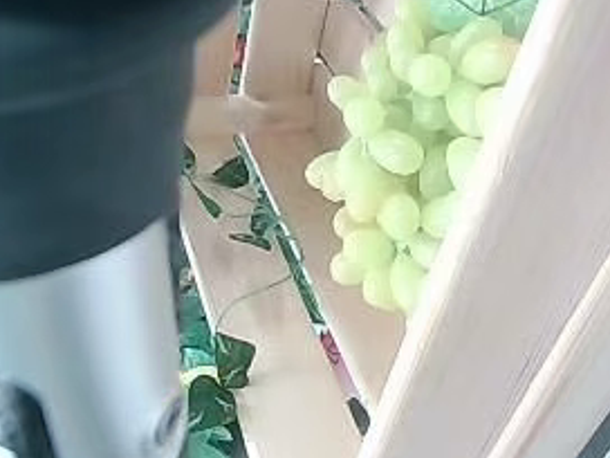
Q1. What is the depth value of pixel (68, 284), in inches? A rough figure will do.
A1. That's 3 in.

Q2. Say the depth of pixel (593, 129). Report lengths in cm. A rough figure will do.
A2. Maybe 15 cm.

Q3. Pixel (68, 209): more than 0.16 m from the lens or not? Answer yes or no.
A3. No

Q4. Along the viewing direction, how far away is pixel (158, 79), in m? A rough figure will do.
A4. Looks like 0.06 m.

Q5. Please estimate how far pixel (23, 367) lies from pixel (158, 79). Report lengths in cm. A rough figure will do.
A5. 3 cm

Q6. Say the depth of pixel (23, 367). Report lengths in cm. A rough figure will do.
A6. Roughly 8 cm.

